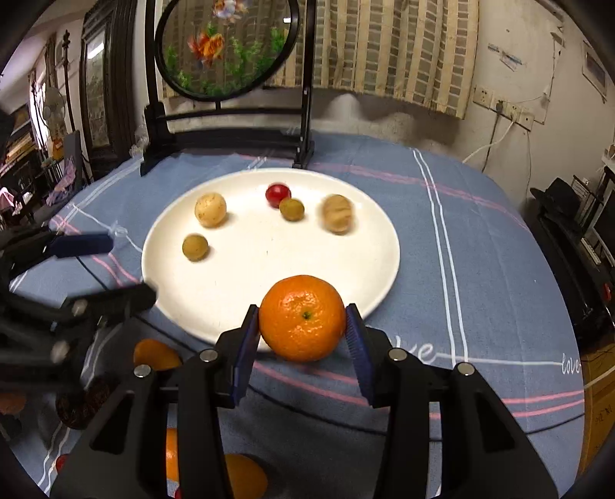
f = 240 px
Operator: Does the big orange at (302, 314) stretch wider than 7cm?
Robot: no
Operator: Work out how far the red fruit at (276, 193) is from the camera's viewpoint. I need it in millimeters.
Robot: 278mm
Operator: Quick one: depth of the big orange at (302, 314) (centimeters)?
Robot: 10.3cm
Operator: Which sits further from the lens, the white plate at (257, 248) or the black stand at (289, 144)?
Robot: the black stand
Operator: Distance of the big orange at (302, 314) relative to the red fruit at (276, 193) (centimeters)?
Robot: 20.3cm
